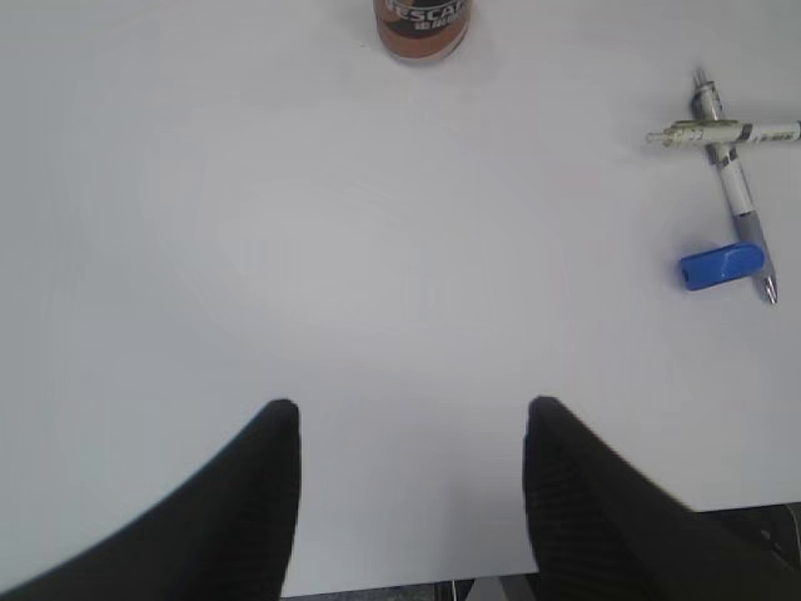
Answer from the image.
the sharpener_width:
0.019 metres
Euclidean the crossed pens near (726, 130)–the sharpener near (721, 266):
0.084 metres
